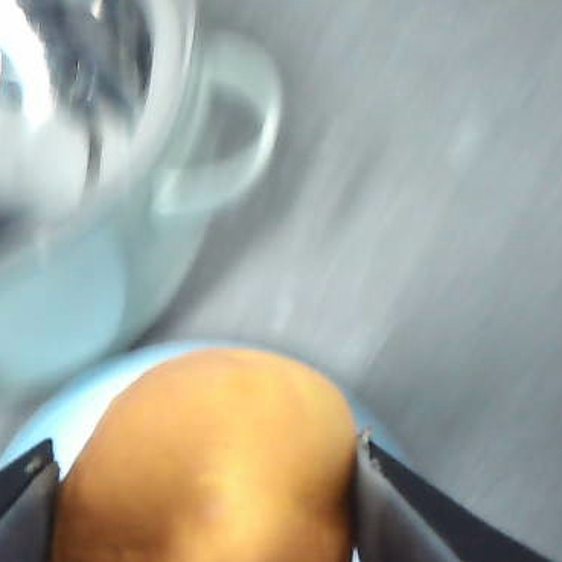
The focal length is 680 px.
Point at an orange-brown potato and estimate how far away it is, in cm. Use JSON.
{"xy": [203, 517], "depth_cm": 10.0}
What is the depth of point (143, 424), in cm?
11.2
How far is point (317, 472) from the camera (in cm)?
11.2
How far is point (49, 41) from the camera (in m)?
0.335
